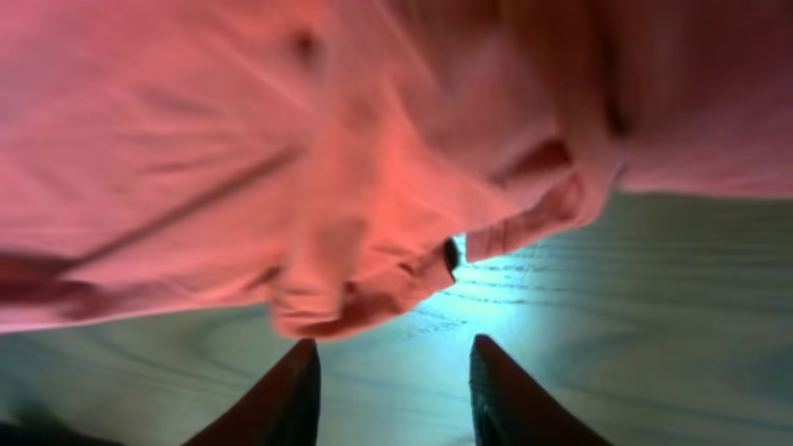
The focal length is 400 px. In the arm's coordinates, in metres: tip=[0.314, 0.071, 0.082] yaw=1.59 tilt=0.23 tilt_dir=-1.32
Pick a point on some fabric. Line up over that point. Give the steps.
Fabric: at (257, 146)
Spot straight below the gripper: (436, 222)
Gap right in the image ≈ -0.088 m
Gap up in the image ≈ 0.020 m
Image right, in the arm's axes = (cos(yaw), sin(yaw)) = (cos(1.59), sin(1.59)) = (-0.019, 1.000)
Image up, in the arm's axes = (-sin(yaw), cos(yaw)) = (-1.000, -0.019)
Move = gap right × image right + gap up × image up = -0.088 × (-0.019, 1.000) + 0.020 × (-1.000, -0.019) = (-0.018, -0.088) m
Goal = tip + move = (0.314, 0.071) + (-0.018, -0.088) = (0.296, -0.017) m
Distance to move = √((-0.018)² + (-0.088)²) = 0.090 m
Lined up to begin with (within 0.02 m)? 0.090 ≥ 0.02, so no
